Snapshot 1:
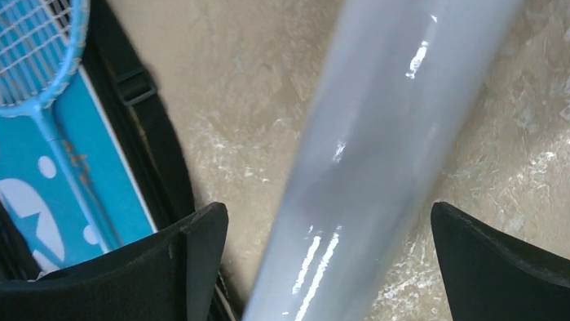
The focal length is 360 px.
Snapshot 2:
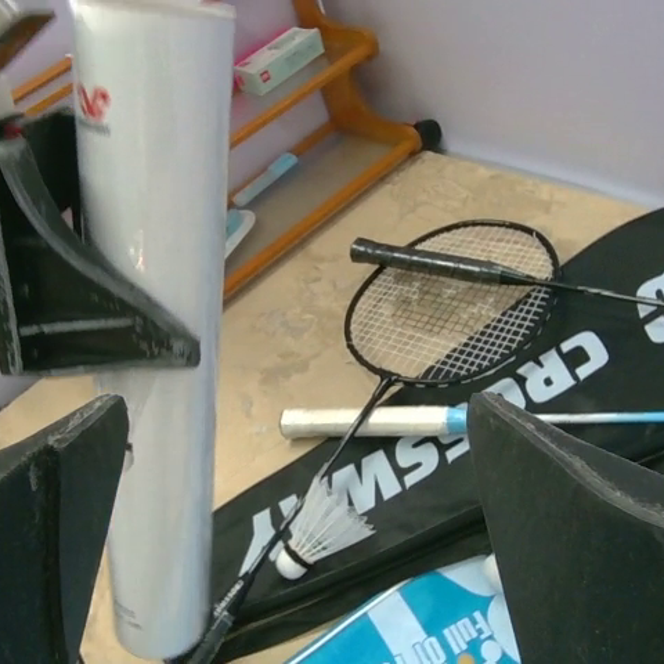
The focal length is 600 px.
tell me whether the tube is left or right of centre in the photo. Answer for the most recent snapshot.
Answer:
left
